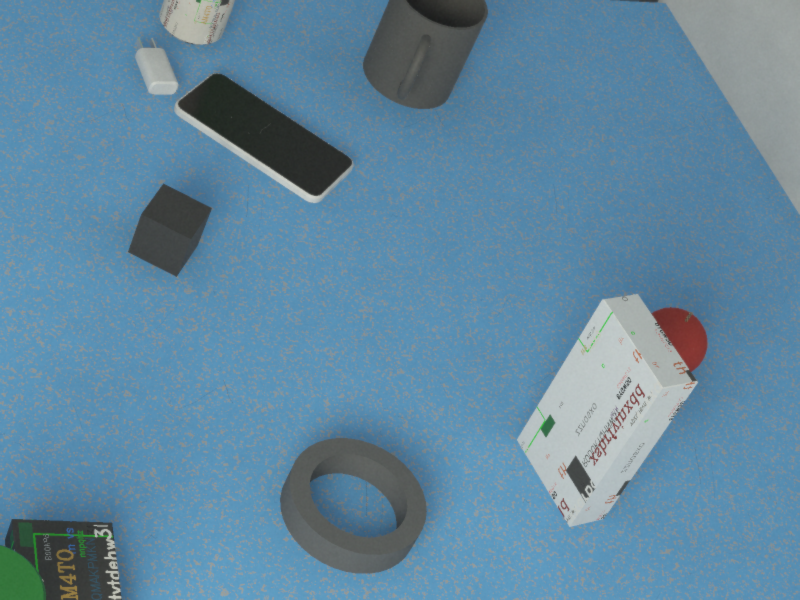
Operator: Estimate the distance between the camera and the block located at (169, 230). Tell me briefly.
Robot: The depth at the block located at (169, 230) is 1.50 meters.
Operator: what is distance of the box located at (605, 409) to the camera
Use a full sentence.
Robot: The z-distance from the camera to the box located at (605, 409) is 1.43 meters.
Operator: Estimate the distance between the camera and pixel (23, 590). Tell me briefly.
Robot: Pixel (23, 590) lies at roughly 1.12 meters from the camera.
Operator: does pixel (780, 281) sit closer to the lens than pixel (95, 469) does
Robot: no
Operator: For this image, determine the depth of the mug located at (422, 49). Tell me briefly.
Robot: The depth at the mug located at (422, 49) is 1.71 meters.
